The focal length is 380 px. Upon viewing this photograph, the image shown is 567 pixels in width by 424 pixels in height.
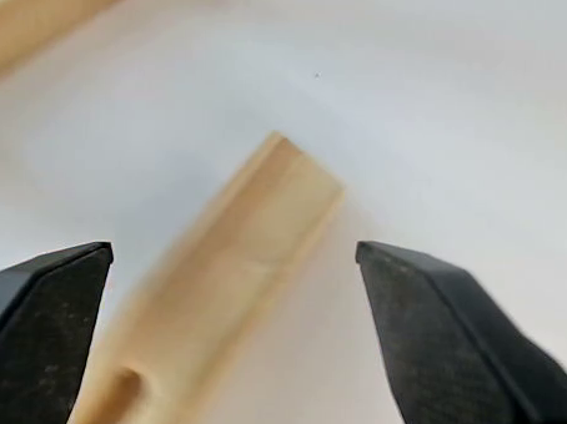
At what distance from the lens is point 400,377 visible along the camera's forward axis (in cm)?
8.0

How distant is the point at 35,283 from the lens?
0.063 meters

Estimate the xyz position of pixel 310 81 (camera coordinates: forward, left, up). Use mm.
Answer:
(189, -12, 63)

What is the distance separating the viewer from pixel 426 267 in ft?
0.247

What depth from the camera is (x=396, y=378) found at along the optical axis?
82mm

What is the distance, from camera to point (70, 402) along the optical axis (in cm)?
7.2

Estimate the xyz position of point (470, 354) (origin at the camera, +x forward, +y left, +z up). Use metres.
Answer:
(0.059, -0.028, -0.022)

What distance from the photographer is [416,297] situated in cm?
7.4

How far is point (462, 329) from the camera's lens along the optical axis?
0.061m

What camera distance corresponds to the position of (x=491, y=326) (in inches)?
2.42

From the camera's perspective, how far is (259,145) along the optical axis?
0.166m

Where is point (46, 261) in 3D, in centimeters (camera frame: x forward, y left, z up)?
(7.2, 4.7, -1.0)
